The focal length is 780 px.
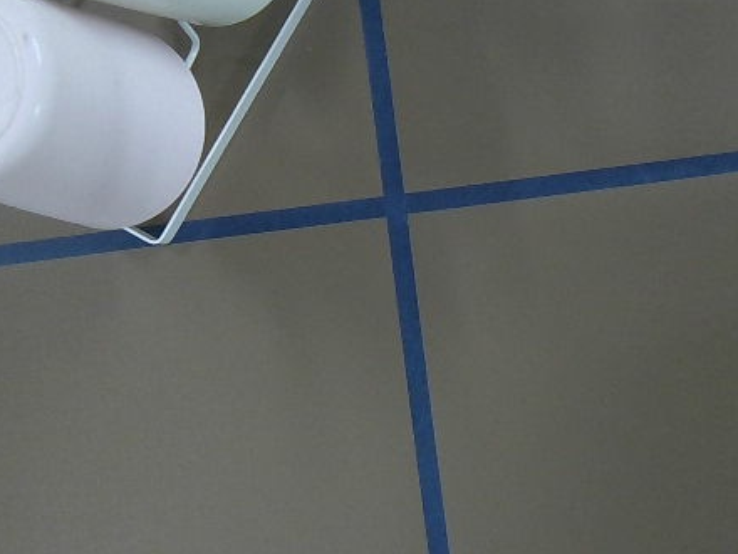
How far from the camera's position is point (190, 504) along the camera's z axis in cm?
38.4

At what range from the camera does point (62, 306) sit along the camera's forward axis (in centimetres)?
38.5

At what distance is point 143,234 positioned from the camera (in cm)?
37.3

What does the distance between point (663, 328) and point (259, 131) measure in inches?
8.47

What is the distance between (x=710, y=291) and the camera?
36.4 cm

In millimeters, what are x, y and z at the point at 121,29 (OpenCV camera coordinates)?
(-81, -82, 262)

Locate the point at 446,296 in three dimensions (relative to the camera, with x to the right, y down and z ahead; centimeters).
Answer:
(3.7, 0.9, 37.3)

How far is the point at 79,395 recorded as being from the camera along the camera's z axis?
1.266 ft

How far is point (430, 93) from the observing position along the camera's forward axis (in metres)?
0.370

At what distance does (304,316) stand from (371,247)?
1.82 inches

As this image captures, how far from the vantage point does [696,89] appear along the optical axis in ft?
1.186

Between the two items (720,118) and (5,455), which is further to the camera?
(5,455)

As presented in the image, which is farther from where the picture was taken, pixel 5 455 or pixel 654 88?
pixel 5 455

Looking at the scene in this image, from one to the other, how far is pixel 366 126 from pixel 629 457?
203 mm

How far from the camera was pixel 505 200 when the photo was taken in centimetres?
36.9

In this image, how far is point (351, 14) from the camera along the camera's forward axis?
0.372 meters

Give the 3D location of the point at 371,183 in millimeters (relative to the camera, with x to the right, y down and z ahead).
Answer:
(1, -45, 374)

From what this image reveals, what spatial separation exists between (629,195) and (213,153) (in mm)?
197

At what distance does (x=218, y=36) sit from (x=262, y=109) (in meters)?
0.041

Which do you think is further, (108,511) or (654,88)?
(108,511)

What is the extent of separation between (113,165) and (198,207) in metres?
0.128
